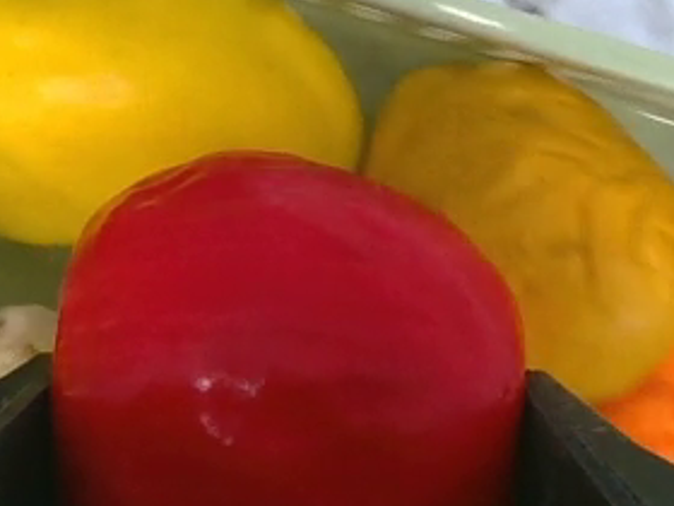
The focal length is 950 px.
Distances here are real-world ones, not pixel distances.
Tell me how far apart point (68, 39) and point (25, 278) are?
89 millimetres

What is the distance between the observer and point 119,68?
0.19 metres

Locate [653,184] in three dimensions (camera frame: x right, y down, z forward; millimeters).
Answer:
(63, -14, 189)

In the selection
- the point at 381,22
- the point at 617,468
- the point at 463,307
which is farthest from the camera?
the point at 381,22

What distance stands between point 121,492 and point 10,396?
0.02 meters

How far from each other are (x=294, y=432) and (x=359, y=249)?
24 millimetres

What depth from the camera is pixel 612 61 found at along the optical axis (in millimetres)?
160

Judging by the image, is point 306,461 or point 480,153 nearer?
point 306,461

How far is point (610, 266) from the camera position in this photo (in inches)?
7.03

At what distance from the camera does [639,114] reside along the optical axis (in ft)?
0.80

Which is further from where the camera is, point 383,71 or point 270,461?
point 383,71

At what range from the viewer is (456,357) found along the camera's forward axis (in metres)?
0.12

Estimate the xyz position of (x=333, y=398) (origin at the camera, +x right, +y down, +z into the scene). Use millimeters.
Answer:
(0, 17, 109)

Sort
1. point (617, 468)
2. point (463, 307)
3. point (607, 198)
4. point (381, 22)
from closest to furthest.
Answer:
1. point (617, 468)
2. point (463, 307)
3. point (607, 198)
4. point (381, 22)

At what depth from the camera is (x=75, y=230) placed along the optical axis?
0.20 metres

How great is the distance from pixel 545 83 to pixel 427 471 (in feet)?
0.35

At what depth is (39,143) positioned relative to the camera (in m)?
0.19

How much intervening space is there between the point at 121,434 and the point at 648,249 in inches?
4.46

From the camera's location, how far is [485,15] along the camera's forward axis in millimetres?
158

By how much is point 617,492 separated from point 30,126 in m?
0.14

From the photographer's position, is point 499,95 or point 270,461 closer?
point 270,461

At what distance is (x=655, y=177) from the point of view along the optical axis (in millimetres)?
191

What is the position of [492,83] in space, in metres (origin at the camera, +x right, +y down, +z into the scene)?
(0.032, -0.035, 0.193)
